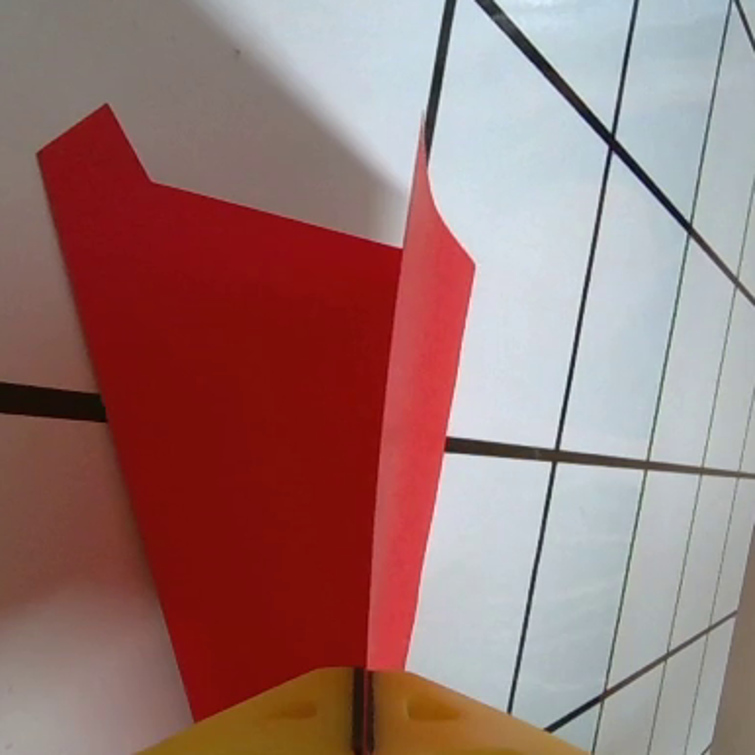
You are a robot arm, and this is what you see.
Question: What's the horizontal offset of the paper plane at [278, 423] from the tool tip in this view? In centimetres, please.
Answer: 1.3 cm to the left

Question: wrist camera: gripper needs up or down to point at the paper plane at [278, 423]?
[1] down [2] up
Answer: [2]

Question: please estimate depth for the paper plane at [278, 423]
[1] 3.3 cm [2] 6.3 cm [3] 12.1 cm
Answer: [3]

